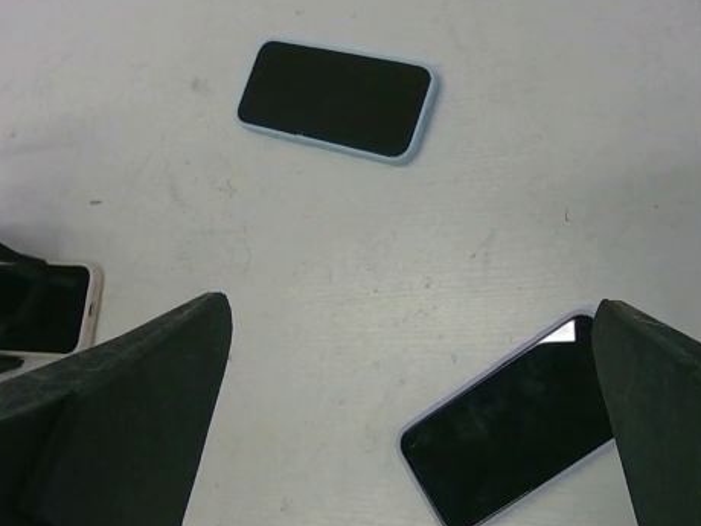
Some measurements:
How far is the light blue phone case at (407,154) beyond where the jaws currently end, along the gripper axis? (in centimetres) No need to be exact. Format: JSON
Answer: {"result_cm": 23}
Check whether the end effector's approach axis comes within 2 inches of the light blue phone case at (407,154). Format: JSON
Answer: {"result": false}
